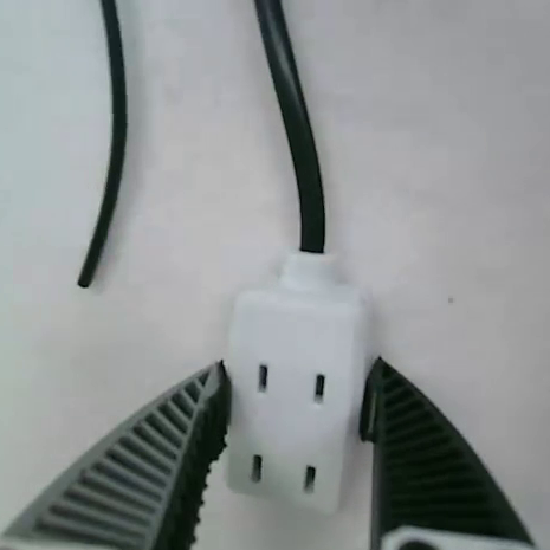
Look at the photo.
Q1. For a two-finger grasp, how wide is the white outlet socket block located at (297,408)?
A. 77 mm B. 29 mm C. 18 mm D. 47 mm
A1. B. 29 mm

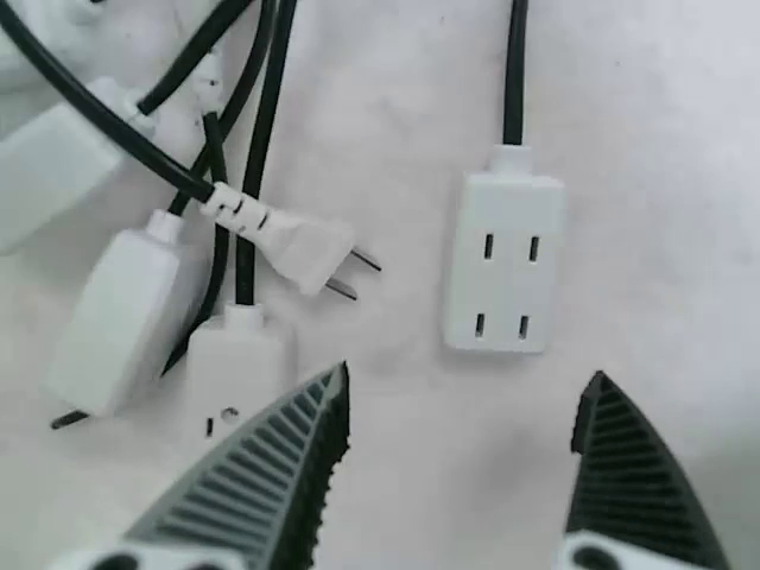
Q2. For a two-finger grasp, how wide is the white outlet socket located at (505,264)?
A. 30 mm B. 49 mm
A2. A. 30 mm

